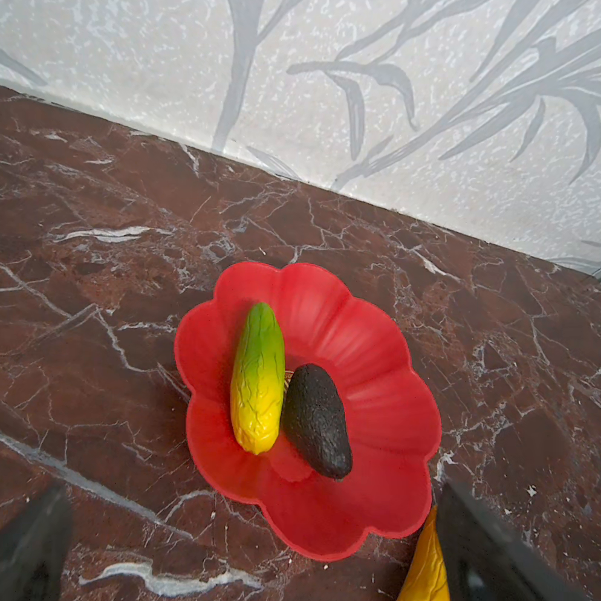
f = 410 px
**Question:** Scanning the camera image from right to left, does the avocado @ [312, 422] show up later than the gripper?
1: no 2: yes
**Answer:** 1

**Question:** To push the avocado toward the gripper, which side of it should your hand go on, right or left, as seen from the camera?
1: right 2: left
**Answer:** 1

